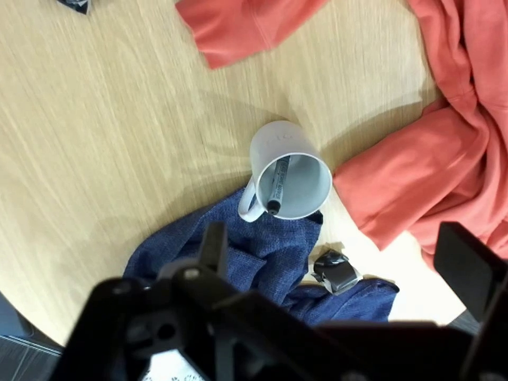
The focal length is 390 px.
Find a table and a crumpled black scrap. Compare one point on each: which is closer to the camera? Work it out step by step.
Table: at (47, 132), depth ≈ 50.8 cm
Crumpled black scrap: at (337, 272), depth ≈ 61.9 cm
Compare the depths: 50.8 < 61.9
Answer: table
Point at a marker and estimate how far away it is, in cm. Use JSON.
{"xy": [279, 183], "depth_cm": 46.7}
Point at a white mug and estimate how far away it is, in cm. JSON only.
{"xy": [279, 139], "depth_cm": 46.0}
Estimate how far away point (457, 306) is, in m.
0.76
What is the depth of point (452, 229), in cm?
14.7
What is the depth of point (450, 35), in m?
0.46
